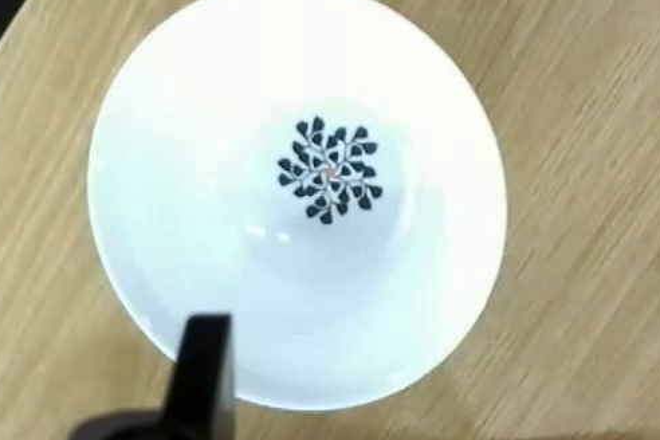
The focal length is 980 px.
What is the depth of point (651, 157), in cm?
36.0
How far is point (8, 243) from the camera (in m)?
0.432
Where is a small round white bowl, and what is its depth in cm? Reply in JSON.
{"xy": [299, 180], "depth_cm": 38.5}
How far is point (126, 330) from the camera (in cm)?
43.0
